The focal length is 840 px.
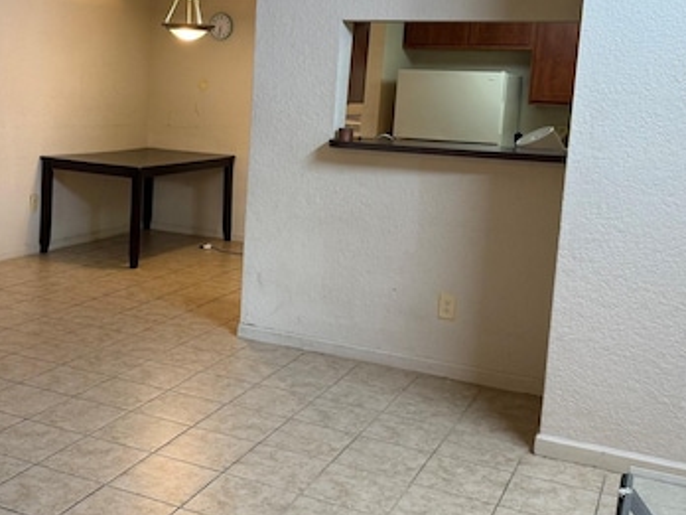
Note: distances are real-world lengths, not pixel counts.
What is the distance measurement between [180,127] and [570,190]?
4339mm

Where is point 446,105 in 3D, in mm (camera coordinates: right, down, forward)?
(591, -885, 4945)

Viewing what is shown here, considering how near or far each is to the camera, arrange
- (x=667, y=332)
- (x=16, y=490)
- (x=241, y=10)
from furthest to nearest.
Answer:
1. (x=241, y=10)
2. (x=667, y=332)
3. (x=16, y=490)

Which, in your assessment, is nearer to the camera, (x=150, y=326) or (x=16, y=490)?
(x=16, y=490)

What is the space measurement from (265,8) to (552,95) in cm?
238

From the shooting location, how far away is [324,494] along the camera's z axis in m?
2.77

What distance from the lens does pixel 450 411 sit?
11.8 feet

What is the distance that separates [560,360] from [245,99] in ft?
13.0

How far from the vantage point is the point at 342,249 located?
4.08 m

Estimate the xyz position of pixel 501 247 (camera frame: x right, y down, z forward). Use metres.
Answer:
(0.68, -0.05, 3.81)

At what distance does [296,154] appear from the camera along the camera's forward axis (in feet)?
13.4

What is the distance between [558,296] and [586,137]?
58 centimetres

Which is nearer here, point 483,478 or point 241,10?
point 483,478

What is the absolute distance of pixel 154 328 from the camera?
4351 millimetres

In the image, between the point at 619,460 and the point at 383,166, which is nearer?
the point at 619,460

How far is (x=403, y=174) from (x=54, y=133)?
3.02 meters

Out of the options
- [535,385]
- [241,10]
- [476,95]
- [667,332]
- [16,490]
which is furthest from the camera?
[241,10]

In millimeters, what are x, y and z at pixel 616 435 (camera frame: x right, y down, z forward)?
(955, 624, 3186)

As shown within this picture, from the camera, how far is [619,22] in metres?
2.94

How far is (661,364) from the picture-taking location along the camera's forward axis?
3083mm

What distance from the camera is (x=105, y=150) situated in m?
6.32

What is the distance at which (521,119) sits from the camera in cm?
587

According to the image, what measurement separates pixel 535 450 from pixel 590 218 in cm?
88
